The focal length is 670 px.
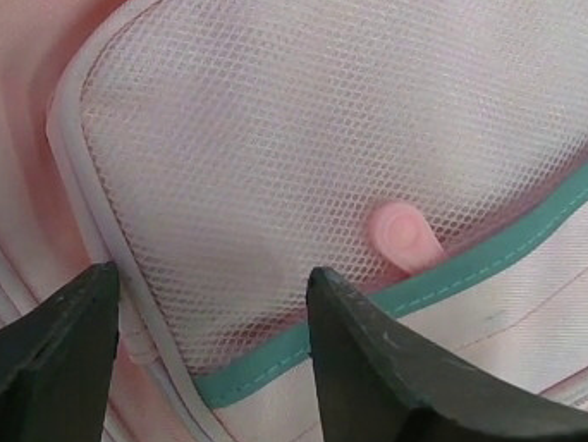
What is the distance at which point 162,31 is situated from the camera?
0.135 meters

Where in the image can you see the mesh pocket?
(425, 67)

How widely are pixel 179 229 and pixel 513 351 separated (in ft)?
0.317

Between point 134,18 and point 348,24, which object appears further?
point 348,24

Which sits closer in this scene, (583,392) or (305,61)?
(305,61)

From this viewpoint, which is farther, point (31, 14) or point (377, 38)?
point (377, 38)

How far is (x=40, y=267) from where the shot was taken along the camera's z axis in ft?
0.468

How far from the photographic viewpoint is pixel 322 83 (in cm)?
15.7

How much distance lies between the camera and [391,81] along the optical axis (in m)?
0.166

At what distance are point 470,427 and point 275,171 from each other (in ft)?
0.321

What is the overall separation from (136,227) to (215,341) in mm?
33

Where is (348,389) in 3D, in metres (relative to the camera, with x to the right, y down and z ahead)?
(0.008, 0.027, 0.109)

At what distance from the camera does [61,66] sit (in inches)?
5.31

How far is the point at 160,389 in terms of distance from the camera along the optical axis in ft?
0.506

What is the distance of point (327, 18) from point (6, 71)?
7.2 cm

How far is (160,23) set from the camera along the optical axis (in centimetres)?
13.5

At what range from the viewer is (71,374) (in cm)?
10.2

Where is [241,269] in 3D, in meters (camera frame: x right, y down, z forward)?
(-0.012, 0.011, 0.154)
